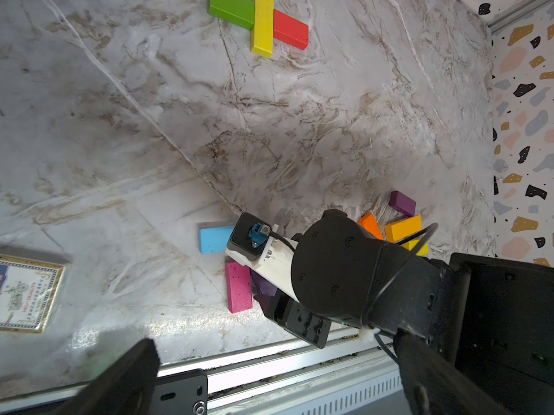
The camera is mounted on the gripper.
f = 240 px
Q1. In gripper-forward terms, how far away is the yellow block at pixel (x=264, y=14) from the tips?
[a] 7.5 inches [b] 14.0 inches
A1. b

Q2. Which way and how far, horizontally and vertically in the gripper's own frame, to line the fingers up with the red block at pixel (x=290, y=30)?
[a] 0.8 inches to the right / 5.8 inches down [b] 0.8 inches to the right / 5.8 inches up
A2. b

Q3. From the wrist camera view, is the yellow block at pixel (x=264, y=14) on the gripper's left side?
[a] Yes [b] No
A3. a

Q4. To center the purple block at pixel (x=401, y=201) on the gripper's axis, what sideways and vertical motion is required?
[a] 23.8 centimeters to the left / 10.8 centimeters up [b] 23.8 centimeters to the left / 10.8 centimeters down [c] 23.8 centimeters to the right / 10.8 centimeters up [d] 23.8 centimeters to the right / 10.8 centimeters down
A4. d

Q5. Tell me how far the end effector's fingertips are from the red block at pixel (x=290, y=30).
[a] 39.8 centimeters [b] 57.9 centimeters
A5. a

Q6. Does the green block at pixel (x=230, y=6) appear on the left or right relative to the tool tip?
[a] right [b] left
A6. b

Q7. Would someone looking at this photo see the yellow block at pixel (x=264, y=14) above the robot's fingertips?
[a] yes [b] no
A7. a

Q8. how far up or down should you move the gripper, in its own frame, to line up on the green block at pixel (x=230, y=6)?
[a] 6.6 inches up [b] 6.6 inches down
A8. a

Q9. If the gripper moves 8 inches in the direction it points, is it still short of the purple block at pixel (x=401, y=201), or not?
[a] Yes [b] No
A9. a

